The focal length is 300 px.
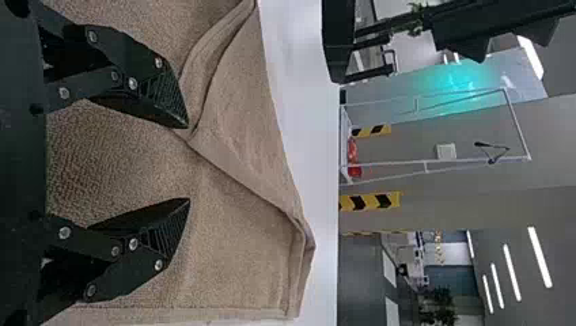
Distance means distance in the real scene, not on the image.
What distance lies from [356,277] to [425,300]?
11.171m

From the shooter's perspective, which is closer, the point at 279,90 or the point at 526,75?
the point at 279,90

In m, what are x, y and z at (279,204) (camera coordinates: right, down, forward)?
(-0.014, 0.046, 0.315)

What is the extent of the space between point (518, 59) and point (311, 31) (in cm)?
240.3

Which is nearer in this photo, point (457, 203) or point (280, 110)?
point (280, 110)

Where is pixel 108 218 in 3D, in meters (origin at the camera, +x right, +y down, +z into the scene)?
(-0.106, 0.032, 0.169)

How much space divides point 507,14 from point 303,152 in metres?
1.939

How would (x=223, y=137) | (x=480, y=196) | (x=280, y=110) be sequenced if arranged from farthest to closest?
(x=480, y=196) > (x=280, y=110) > (x=223, y=137)

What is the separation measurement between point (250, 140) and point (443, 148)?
218.6 centimetres

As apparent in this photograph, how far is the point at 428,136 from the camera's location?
2273mm

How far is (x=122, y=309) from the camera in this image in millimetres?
168

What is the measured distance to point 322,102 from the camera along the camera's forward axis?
2.063ft

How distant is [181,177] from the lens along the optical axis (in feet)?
0.726

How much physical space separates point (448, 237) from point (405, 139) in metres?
13.229

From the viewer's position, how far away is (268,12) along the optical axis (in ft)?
1.413

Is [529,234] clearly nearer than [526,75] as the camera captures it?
No

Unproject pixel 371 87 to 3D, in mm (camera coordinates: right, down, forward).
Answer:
(734, -689, 2733)

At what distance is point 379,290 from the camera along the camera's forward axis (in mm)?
5433

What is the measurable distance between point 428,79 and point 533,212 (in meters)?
1.282

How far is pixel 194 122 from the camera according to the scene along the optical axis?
0.232 meters

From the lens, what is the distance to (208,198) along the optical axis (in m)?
0.242

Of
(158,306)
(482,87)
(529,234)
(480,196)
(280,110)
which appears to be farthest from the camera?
(529,234)

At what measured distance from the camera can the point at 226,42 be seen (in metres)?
0.280
